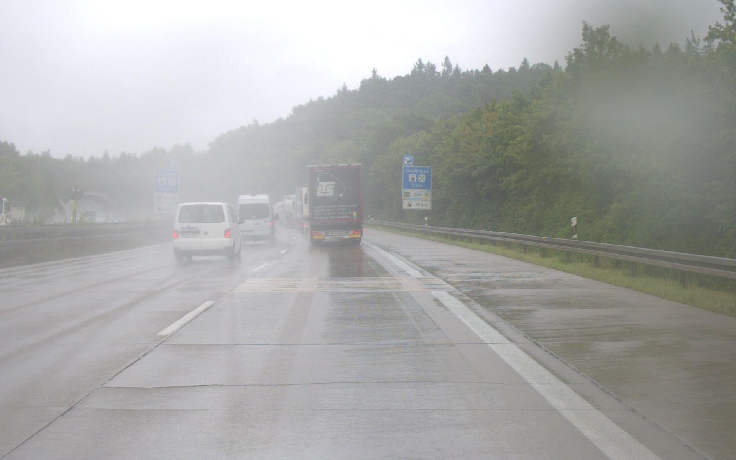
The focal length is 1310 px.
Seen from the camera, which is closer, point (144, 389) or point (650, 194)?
point (144, 389)

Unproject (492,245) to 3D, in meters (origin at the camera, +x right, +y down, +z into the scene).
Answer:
(5.05, 0.79, 52.19)

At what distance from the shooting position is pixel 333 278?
62360 millimetres

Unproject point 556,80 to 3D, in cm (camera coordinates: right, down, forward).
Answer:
(1148, -865, 7895)

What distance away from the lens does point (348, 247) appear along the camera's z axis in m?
62.4

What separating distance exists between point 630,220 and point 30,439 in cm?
3880

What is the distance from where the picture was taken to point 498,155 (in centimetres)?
7812

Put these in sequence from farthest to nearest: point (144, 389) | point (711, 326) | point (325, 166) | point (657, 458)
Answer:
point (325, 166) > point (711, 326) > point (144, 389) > point (657, 458)

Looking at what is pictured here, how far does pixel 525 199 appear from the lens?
73.8 m

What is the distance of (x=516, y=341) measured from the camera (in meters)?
15.5

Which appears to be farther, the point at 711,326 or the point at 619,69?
the point at 619,69

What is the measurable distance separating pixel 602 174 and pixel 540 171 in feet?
61.1

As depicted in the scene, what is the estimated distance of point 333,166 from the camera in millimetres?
62299

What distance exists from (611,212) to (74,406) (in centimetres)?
4299

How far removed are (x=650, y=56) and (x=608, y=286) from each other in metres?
46.0

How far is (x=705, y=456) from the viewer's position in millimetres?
8172

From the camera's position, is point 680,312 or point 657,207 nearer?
point 680,312

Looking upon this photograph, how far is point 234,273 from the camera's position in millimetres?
39897

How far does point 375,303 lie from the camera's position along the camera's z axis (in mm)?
62410

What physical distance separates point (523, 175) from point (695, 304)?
5095cm

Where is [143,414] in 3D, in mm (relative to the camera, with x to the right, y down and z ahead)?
(-1648, 1397, 9737)

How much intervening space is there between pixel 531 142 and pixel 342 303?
54.7 ft

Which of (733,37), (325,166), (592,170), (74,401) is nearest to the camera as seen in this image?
(74,401)
